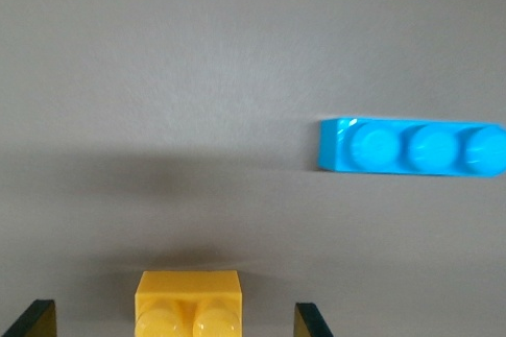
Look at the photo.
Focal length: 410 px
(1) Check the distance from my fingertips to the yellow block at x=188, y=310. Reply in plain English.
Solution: Straight-line range from the fingertips to the yellow block at x=188, y=310: 7.1 cm.
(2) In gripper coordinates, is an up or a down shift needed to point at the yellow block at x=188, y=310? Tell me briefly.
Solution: The gripper should go down.
